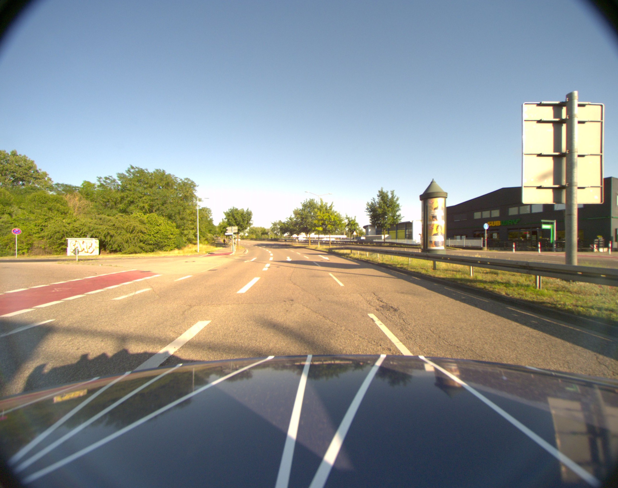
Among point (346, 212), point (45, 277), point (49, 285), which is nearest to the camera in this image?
point (49, 285)

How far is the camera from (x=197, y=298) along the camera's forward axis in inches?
267

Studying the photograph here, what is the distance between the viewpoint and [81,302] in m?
6.46

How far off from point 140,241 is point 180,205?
10.9 metres

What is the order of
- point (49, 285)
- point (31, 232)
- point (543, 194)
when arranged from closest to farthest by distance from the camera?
point (543, 194) → point (49, 285) → point (31, 232)

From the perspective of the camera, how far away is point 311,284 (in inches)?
334

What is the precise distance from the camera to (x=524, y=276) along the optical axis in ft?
16.8

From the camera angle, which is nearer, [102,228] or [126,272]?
[126,272]

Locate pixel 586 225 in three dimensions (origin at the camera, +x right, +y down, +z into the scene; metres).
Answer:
(29.13, -2.25, 22.90)

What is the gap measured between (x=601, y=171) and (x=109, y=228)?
126 feet

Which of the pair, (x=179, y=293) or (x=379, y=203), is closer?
(x=179, y=293)

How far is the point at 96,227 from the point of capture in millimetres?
25501

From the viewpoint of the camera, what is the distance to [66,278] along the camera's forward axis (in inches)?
415

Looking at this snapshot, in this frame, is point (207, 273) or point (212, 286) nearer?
point (212, 286)

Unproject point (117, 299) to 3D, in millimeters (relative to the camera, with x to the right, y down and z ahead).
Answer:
(-5968, 1652, 6721)

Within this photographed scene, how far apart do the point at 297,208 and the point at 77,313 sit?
38.4m

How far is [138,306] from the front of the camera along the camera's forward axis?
19.9 feet

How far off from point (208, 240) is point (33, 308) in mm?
59040

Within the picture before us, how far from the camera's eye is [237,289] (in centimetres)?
808

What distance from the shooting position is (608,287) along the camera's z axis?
3753 millimetres

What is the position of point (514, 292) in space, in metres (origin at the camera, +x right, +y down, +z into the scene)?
(5.26, 1.19, 5.60)

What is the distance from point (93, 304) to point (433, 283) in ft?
34.9

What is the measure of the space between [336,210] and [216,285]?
89.6 feet
